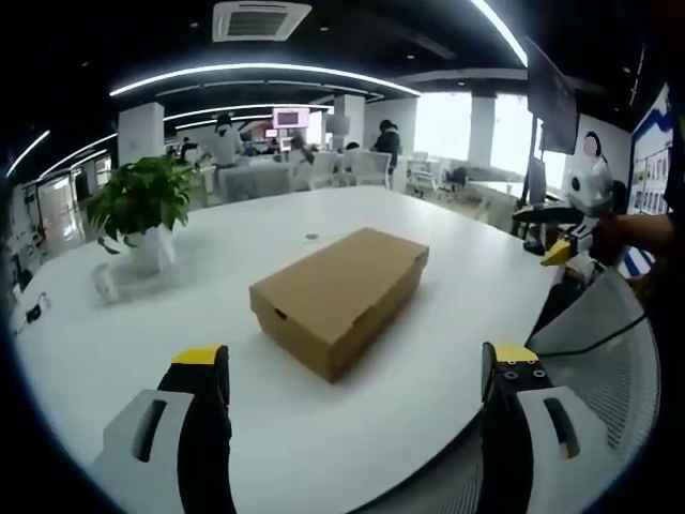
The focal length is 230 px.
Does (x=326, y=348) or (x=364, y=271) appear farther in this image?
(x=364, y=271)

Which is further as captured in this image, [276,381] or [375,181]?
[375,181]

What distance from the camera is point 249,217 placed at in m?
0.814

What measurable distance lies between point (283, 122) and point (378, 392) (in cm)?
368.0

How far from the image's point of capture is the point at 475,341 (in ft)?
1.054

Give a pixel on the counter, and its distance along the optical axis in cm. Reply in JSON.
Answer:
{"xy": [450, 321], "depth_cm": 36.8}

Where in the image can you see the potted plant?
[142,210]

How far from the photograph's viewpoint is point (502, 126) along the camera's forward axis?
3638 millimetres

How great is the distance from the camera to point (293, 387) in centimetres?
25.1

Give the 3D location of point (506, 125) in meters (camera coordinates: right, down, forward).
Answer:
(3.368, -2.661, 3.552)

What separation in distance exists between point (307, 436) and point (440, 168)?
4.895m

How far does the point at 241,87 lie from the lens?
412.4cm

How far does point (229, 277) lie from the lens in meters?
0.460

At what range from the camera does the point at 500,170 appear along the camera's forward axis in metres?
3.976

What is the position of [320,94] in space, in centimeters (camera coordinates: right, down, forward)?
(-95.6, -468.3, 576.2)

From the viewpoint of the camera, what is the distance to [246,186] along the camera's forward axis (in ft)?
3.718

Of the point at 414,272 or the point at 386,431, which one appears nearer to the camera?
the point at 386,431

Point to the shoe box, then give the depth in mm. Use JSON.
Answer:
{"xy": [338, 297], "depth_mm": 288}

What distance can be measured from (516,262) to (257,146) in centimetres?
616.0

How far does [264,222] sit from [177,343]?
564 millimetres
